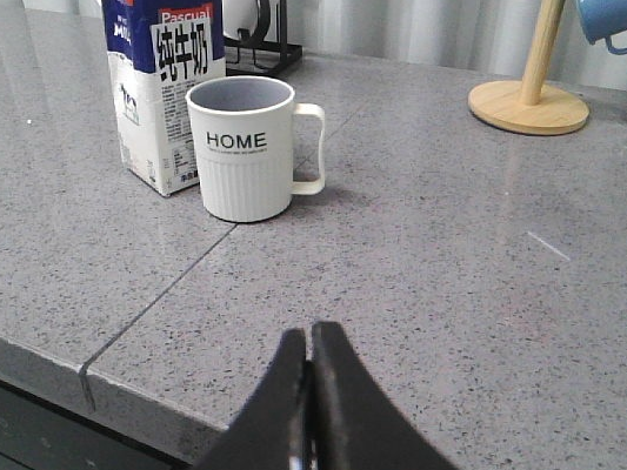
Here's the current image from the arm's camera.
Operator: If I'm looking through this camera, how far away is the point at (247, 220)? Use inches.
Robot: Its depth is about 18.3 inches.
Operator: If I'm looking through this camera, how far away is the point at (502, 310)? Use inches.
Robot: Its depth is about 15.0 inches.
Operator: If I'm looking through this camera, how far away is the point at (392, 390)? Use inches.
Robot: Its depth is about 12.9 inches.
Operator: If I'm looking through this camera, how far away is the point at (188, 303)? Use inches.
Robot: Its depth is about 15.1 inches.
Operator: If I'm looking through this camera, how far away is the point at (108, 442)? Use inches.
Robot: Its depth is about 13.9 inches.
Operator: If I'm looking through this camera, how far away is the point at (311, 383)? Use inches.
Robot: Its depth is about 3.6 inches.
